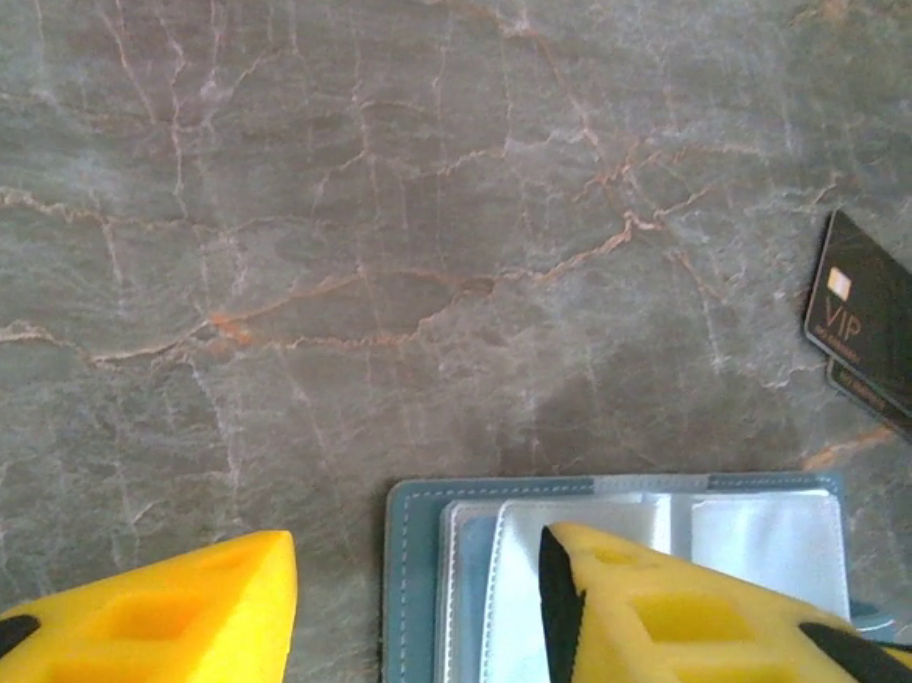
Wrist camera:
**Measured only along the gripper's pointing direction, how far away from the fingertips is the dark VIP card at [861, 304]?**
13.9 centimetres

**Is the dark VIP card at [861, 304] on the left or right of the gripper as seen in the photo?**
right

